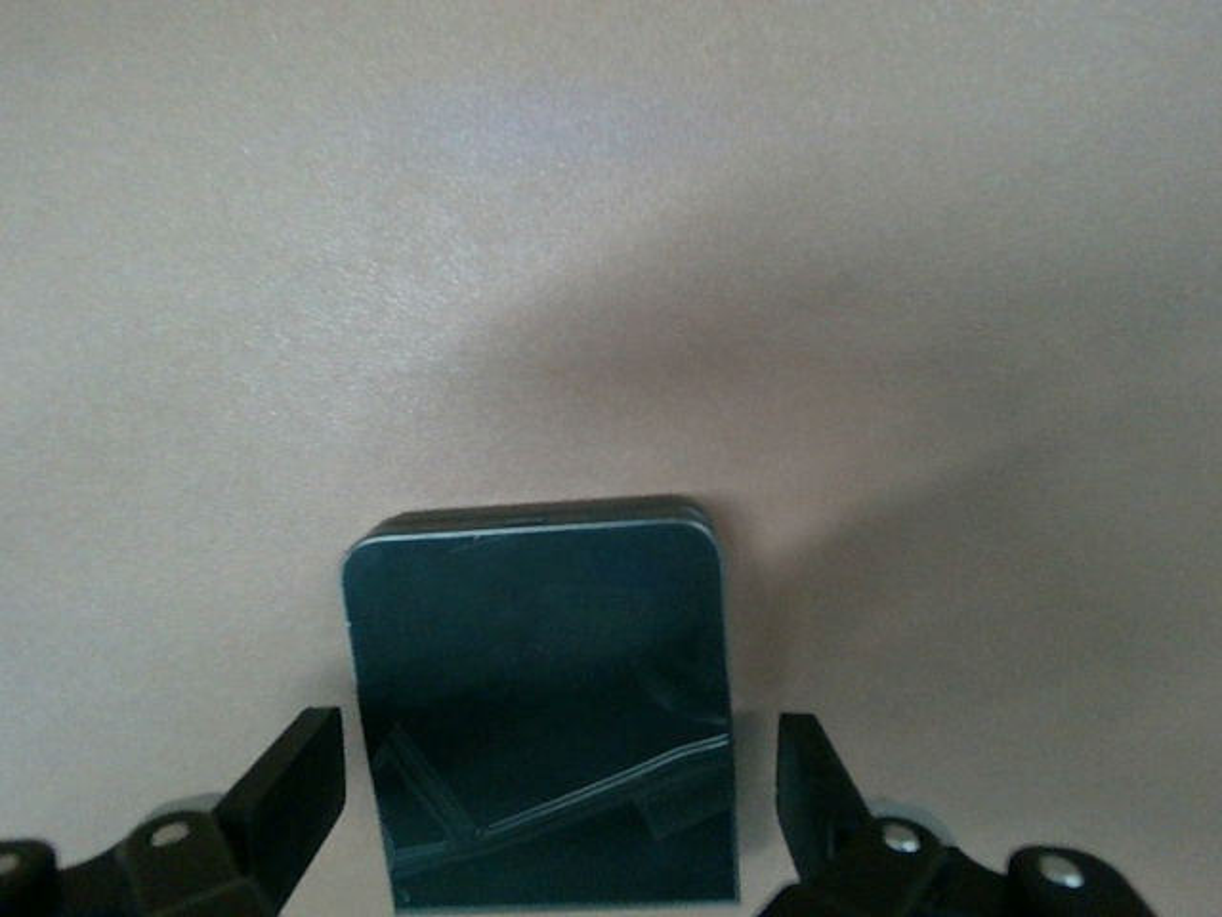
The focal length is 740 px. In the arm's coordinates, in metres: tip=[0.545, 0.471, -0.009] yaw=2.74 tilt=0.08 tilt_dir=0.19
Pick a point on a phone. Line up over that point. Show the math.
Phone: at (541, 700)
Where the gripper would land: (567, 730)
Error right in the image ≈ -0.002 m
Error up in the image ≈ 0.017 m
Image right, in the arm's axes = (cos(yaw), sin(yaw)) = (cos(2.74), sin(2.74)) = (-0.920, 0.391)
Image up, in the arm's axes = (-sin(yaw), cos(yaw)) = (-0.391, -0.920)
Move = error right × image right + error up × image up = -0.002 × (-0.920, 0.391) + 0.017 × (-0.391, -0.920) = (-0.005, -0.016) m
Goal = tip + move = (0.545, 0.471) + (-0.005, -0.016) = (0.540, 0.455) m
Length of the move = √((-0.005)² + (-0.016)²) = 0.017 m
Lined up already (within 0.02 m)? 0.017 < 0.02, so yes
